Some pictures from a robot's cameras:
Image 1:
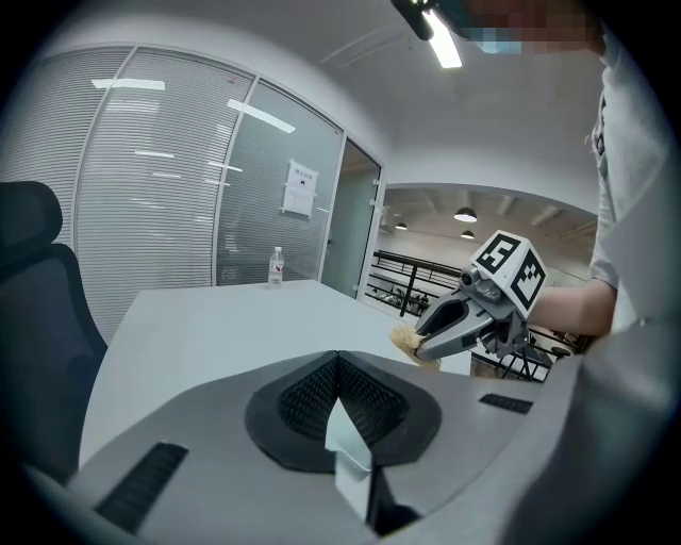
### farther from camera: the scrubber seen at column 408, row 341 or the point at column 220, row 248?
the point at column 220, row 248

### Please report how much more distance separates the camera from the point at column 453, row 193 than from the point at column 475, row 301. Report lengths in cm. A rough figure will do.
189 cm

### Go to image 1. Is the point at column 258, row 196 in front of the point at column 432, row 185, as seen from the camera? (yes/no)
yes

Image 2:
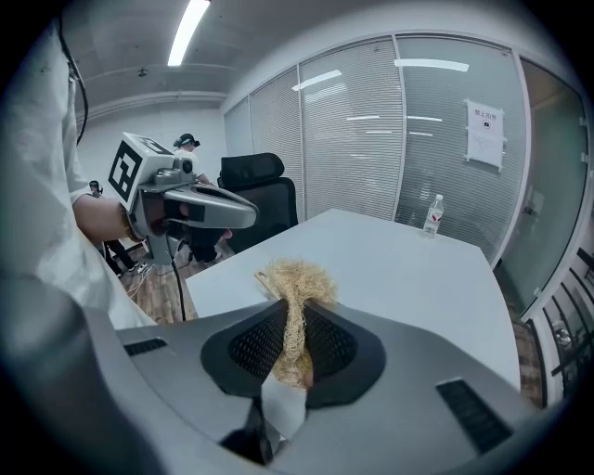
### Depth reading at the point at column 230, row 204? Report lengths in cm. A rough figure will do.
13 cm

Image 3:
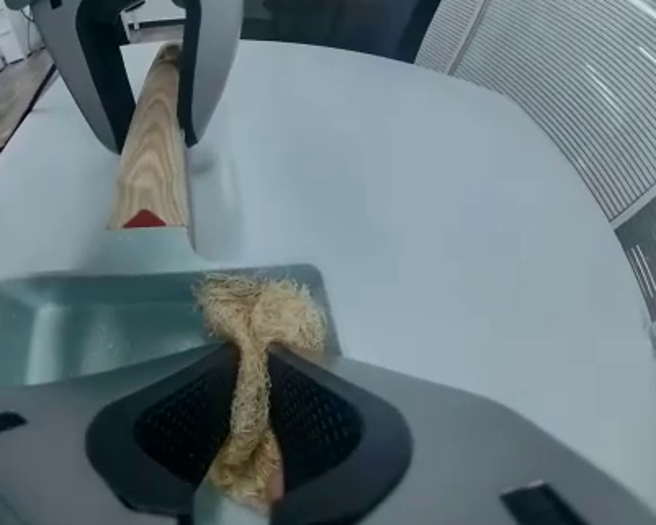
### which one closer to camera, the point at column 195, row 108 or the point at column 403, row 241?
the point at column 195, row 108

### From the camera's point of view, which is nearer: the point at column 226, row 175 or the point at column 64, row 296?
the point at column 64, row 296

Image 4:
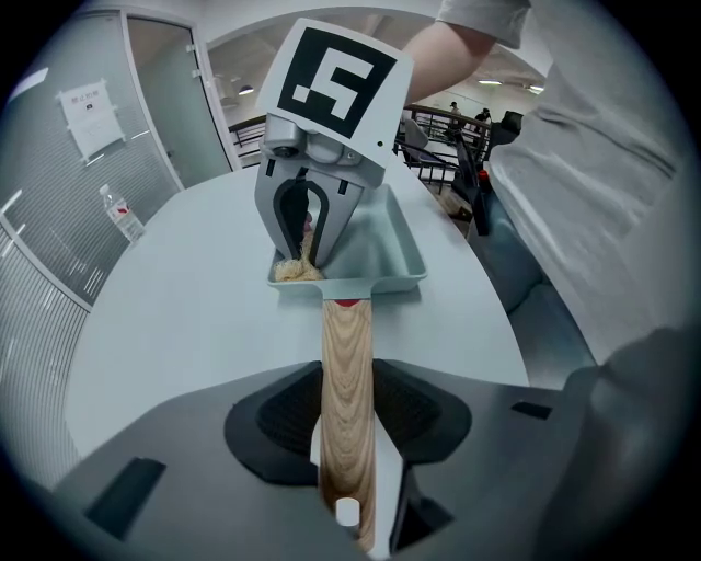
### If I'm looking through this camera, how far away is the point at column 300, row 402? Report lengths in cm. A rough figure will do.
8 cm

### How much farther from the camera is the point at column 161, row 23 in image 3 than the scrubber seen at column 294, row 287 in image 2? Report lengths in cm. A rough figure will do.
146 cm

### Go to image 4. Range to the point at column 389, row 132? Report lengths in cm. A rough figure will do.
7 cm

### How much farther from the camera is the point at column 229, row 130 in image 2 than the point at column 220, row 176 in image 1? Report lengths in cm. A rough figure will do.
125 cm

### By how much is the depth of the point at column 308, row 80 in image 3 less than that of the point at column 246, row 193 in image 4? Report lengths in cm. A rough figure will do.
10 cm

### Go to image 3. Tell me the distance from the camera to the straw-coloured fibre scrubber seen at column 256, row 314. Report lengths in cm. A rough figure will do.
11 cm

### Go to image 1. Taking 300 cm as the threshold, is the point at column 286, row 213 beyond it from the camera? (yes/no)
no

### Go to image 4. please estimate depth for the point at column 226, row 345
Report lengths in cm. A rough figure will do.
15 cm

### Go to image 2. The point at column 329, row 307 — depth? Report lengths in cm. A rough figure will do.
9 cm

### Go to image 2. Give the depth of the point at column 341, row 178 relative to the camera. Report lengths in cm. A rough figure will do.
126 cm

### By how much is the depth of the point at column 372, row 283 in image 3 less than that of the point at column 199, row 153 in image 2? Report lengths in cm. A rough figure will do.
191 cm

